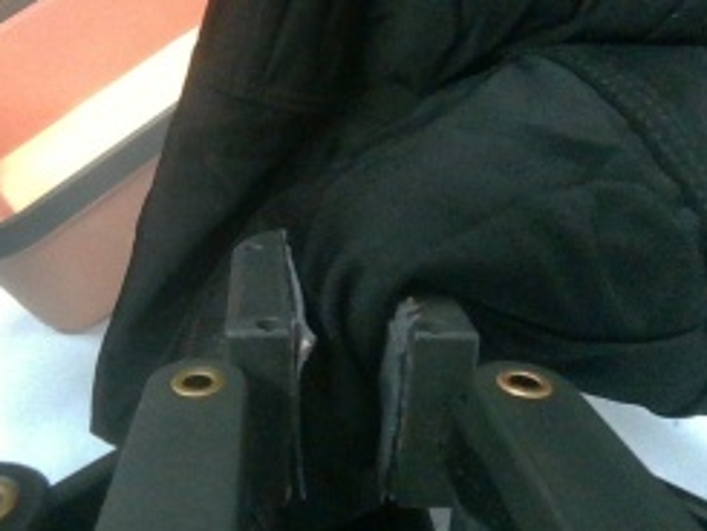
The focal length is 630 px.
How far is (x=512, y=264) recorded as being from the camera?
3.73 inches

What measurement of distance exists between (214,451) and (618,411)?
22.3 centimetres

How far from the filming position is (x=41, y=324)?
0.313 m

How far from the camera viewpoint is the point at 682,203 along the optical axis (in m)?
0.099

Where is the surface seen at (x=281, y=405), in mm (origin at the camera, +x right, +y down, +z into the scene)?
(-10, 18, 82)

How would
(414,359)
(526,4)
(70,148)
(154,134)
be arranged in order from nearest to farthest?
(414,359)
(526,4)
(154,134)
(70,148)

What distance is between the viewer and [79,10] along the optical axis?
15.17 inches

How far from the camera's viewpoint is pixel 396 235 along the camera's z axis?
9.5cm

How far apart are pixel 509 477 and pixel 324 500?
4.0 centimetres

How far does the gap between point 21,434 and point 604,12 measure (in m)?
0.285

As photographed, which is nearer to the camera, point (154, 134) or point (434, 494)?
point (434, 494)

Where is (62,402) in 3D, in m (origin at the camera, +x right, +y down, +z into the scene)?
(-0.138, 0.065, 0.283)

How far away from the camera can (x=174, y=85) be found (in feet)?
1.355

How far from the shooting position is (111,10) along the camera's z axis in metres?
0.401

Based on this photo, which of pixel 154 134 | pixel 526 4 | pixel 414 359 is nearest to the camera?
pixel 414 359

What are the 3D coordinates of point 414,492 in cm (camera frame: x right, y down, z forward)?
(0.8, 3.1, 8.8)

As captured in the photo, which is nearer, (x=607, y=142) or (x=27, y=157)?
(x=607, y=142)

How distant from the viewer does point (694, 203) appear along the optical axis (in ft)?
0.326

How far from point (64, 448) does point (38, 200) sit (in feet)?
0.373

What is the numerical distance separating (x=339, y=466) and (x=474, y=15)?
3.22 inches

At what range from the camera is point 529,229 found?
9.5cm

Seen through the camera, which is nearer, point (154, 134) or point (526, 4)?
point (526, 4)
